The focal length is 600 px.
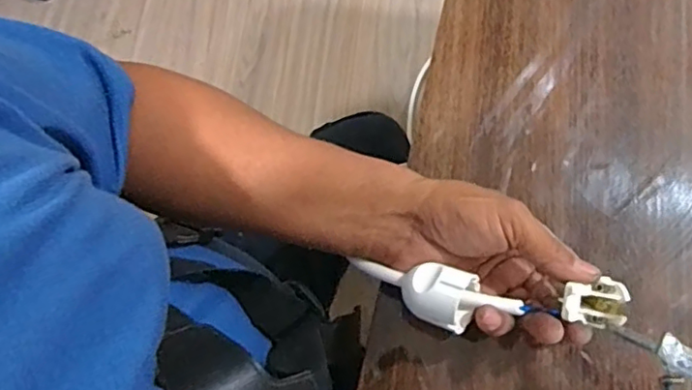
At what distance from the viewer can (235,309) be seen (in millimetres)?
401

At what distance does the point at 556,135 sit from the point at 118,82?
1.022ft

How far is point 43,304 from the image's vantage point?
0.233 m

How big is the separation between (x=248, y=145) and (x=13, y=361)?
203 mm

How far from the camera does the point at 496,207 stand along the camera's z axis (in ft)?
1.150

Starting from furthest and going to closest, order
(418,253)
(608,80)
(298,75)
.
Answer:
(298,75)
(608,80)
(418,253)

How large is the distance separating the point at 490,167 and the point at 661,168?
0.429 ft

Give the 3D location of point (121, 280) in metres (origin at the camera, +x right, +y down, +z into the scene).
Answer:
(-0.096, 0.036, 0.275)

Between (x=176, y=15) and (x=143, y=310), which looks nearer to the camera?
(x=143, y=310)

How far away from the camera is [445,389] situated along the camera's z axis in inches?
15.99

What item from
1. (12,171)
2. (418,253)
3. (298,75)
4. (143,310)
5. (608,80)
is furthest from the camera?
(298,75)

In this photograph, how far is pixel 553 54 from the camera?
468 millimetres

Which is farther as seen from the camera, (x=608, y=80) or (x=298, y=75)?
(x=298, y=75)

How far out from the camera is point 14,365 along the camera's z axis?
0.705 ft

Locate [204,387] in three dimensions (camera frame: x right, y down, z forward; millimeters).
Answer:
(-64, 89, 295)

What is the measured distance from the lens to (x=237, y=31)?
54.37 inches

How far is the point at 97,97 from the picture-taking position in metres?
0.377

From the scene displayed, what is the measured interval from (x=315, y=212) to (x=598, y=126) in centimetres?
23.3

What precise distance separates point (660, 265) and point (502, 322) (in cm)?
14.7

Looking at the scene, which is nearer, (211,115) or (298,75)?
(211,115)

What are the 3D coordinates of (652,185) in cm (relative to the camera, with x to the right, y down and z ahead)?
(23.2, -0.7, 43.1)

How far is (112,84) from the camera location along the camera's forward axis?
15.22 inches

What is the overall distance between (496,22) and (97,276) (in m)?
0.360
